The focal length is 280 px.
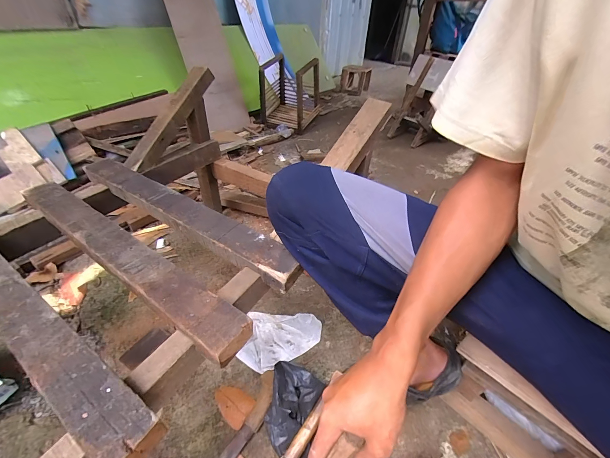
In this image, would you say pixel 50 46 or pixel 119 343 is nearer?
pixel 119 343

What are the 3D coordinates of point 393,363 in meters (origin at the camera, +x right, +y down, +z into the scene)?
(0.088, 0.134, 0.279)

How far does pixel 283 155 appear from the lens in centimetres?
152.7

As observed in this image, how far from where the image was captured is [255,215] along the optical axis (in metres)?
1.097

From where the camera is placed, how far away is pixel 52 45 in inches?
43.79

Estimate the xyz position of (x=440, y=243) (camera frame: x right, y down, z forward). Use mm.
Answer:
(147, 15, 304)

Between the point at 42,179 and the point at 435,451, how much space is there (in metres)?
1.412

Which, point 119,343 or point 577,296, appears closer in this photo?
point 577,296

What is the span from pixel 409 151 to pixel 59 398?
1.804 metres

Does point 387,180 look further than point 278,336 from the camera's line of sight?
Yes

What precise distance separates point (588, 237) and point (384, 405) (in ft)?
0.725

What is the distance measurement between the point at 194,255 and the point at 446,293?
0.822 meters

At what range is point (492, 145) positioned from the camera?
0.269 m

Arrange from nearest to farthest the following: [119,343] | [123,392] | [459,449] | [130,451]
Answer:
[130,451]
[123,392]
[459,449]
[119,343]

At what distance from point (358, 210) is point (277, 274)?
0.556 ft

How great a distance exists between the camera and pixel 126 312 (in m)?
0.757

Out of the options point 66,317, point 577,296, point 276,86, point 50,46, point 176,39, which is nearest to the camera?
point 577,296

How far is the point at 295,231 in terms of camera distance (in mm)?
408

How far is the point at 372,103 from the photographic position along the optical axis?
592 millimetres

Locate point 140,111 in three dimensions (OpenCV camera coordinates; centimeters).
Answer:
(-76.5, -54.8, 130.4)

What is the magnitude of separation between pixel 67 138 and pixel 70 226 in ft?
2.660

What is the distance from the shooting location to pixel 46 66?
3.881ft

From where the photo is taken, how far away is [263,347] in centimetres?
69.7
